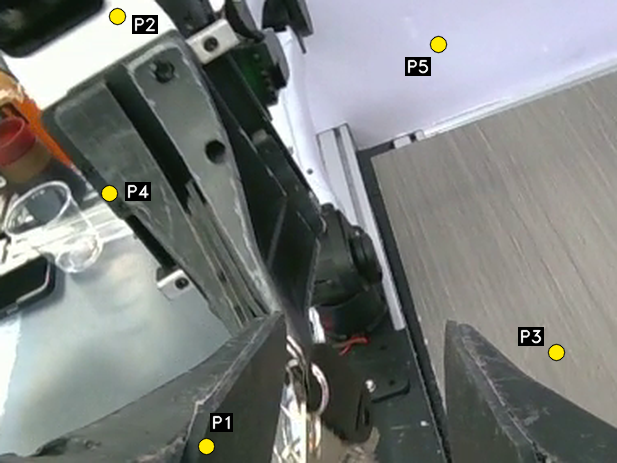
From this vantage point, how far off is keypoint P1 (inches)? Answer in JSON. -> {"answer_in": 3.3}
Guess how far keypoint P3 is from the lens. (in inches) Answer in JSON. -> {"answer_in": 21.1}
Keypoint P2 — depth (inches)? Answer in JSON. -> {"answer_in": 9.1}
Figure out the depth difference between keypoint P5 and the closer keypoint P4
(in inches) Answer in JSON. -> {"answer_in": 21.3}
